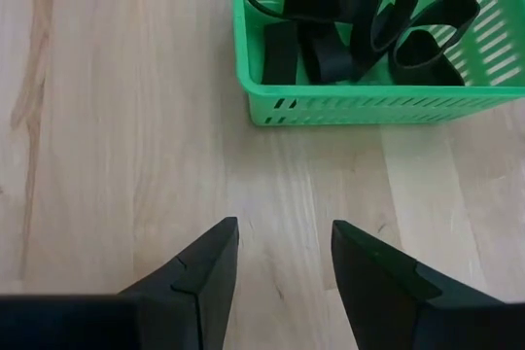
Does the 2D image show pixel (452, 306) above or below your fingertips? Below
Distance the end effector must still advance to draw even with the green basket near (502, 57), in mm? About 82 millimeters
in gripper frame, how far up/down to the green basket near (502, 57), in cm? 5.7 centimeters up
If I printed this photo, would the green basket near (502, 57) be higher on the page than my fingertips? Yes
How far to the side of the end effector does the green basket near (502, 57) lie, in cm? 11.9 centimeters right
